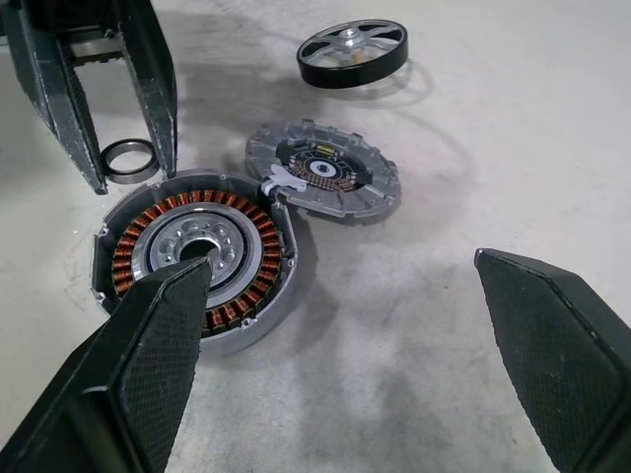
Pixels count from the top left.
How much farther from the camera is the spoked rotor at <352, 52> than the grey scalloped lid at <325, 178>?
8.0 centimeters
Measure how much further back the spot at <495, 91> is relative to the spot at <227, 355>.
11.8 centimeters
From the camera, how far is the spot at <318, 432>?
16.2 centimeters
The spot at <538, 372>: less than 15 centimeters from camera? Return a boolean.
True
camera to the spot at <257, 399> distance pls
16.9 centimeters
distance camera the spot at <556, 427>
6.9 centimeters
